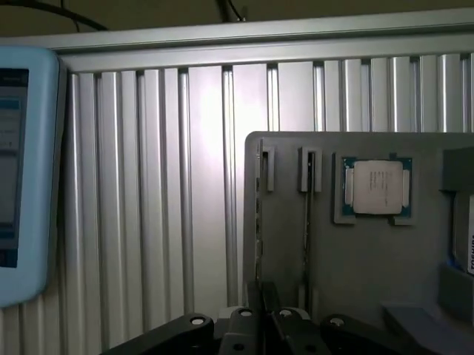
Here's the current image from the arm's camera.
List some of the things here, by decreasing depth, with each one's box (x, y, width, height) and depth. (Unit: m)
- gray plastic tray: [244, 132, 230, 193], 0.241 m
- light blue tablet device: [0, 47, 67, 260], 0.234 m

